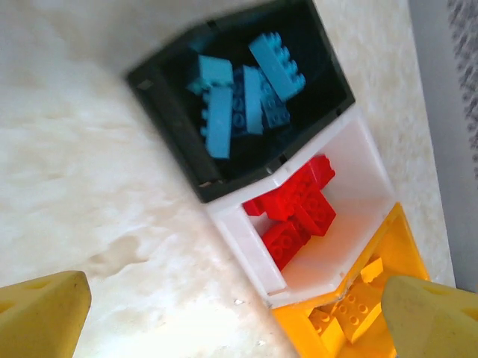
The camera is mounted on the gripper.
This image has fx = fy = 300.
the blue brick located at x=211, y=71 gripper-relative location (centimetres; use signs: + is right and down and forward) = -2.2, -4.6, +20.3
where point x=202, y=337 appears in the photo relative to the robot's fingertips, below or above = below
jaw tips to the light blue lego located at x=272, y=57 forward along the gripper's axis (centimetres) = 24.1
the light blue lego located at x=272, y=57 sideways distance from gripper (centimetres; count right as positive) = +3.5
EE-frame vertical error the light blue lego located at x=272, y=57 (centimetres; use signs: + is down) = -5.5
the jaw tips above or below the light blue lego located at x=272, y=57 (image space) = below
